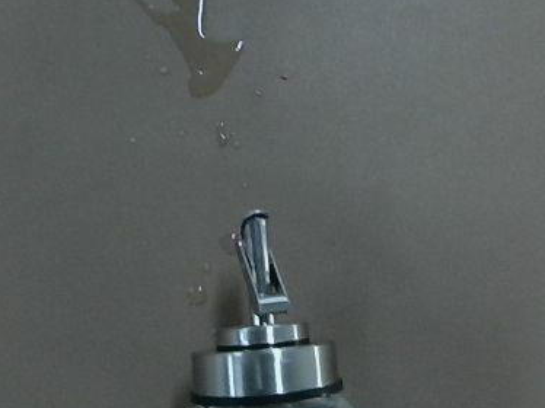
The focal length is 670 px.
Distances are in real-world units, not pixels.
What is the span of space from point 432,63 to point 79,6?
14.6cm

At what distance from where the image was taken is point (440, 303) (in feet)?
0.869

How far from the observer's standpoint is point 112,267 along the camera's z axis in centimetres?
25.9

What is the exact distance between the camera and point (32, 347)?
0.830 feet

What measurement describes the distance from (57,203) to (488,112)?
0.177 metres

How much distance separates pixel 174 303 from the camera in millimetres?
258

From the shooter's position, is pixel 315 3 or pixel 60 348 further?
pixel 315 3

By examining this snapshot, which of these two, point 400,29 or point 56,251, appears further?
point 400,29

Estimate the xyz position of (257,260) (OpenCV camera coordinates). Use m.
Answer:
(-0.006, 0.021, 0.250)

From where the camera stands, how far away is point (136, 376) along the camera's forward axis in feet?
0.833

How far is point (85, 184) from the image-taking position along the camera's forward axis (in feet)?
0.861

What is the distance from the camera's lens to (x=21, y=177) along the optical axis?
10.28 inches

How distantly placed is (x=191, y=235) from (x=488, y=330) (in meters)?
0.122

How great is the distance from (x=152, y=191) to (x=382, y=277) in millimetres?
96

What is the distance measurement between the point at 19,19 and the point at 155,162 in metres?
0.081

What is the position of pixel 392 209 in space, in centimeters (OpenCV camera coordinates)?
(4.8, 0.2, 26.9)

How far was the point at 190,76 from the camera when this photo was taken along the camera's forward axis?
0.888 ft

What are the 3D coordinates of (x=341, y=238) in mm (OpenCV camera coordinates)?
(27, 13, 266)

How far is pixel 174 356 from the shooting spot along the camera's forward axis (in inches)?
10.06
